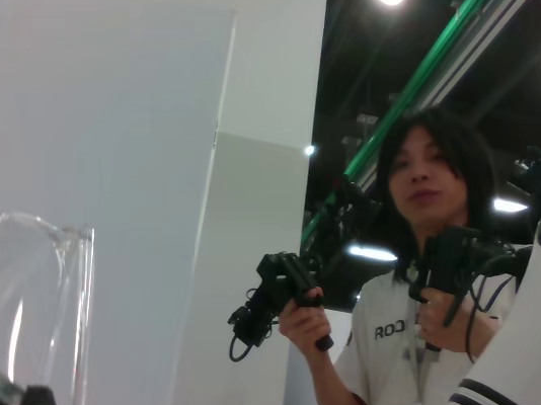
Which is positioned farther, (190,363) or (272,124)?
(272,124)

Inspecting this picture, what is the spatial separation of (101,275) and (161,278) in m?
0.075

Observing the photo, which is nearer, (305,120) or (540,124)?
(305,120)

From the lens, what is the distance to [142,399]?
28.85 inches

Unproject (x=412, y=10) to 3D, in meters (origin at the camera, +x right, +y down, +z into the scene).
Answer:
(1.025, -1.388, 4.541)

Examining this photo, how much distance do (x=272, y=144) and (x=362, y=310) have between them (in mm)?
1185

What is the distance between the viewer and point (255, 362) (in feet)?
6.127

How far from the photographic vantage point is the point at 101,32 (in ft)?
3.011

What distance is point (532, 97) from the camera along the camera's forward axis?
16.307 ft

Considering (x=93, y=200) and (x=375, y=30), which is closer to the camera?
(x=93, y=200)

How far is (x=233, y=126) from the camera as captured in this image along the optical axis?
222.6 centimetres

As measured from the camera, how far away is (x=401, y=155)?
111.3cm

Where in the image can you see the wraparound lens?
(21, 309)

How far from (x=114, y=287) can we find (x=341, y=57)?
4.700 m

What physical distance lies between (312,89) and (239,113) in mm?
309

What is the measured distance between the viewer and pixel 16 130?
0.827 m

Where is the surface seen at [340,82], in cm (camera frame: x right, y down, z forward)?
(62.7, -107.2, 554.9)

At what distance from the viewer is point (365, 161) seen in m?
5.051
